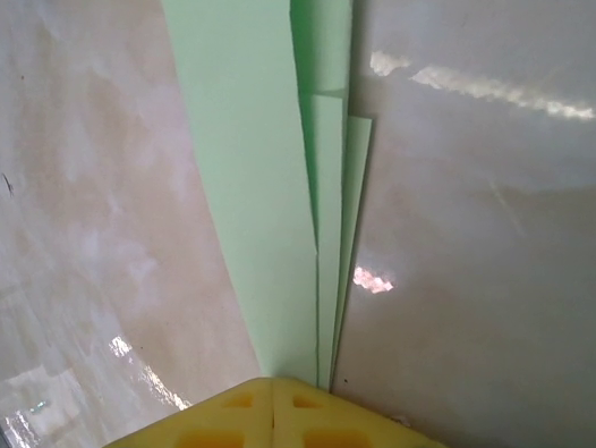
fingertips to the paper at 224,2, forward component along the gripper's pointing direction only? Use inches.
around 0.9 inches
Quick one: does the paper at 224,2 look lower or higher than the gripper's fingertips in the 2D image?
higher
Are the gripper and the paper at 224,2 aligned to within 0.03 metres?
no
